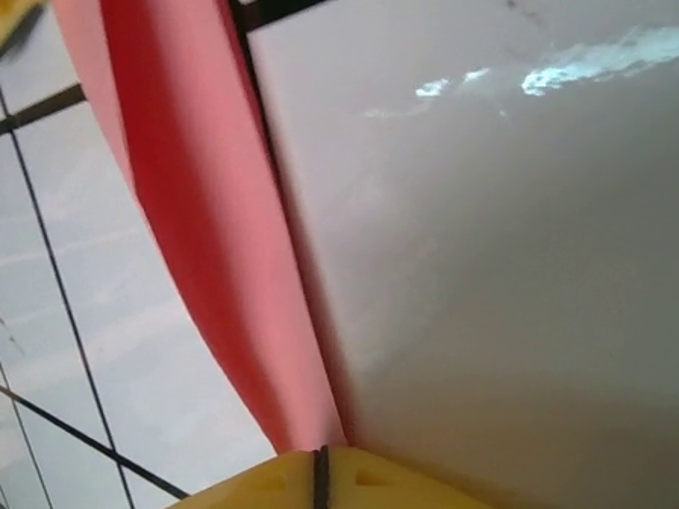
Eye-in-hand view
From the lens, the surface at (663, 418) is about 6 cm away.
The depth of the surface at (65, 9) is 11 cm.
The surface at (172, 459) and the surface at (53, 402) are 8 cm apart.
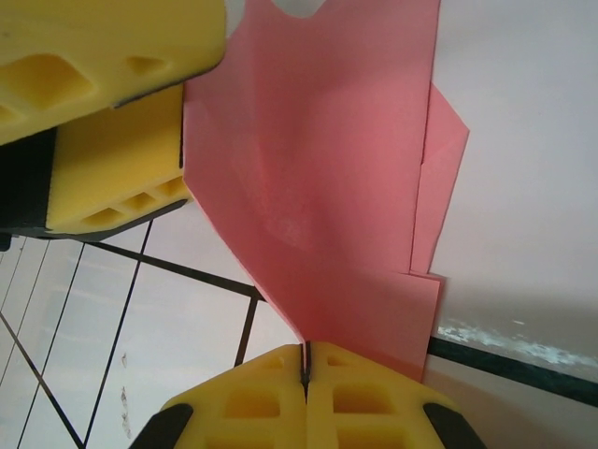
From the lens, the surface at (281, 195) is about 12 cm away.
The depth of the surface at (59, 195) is 10 cm.
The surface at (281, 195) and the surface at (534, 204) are 7 cm apart.
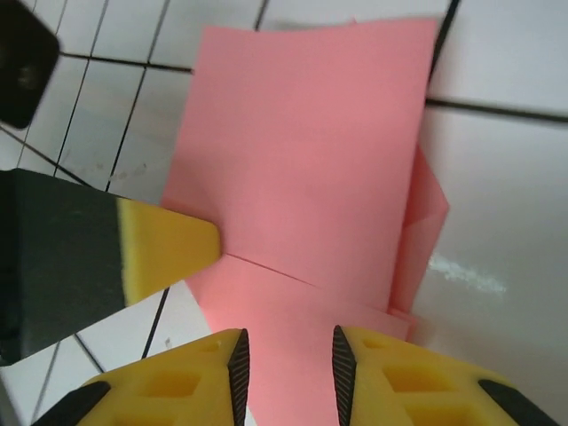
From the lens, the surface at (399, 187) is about 12 cm away.
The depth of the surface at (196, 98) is 16 cm.
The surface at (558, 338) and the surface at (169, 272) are 12 cm apart.
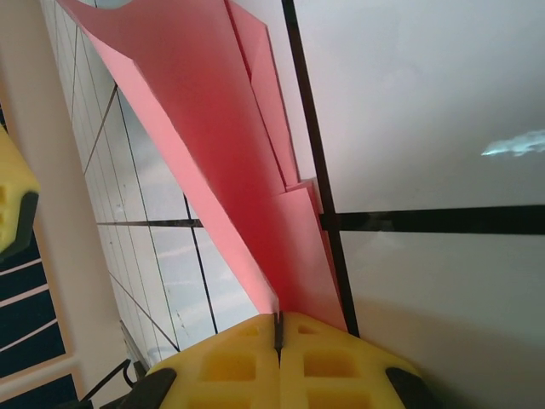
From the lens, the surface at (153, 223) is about 23 cm away.
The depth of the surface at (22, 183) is 10 cm.
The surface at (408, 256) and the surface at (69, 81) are 60 cm apart.
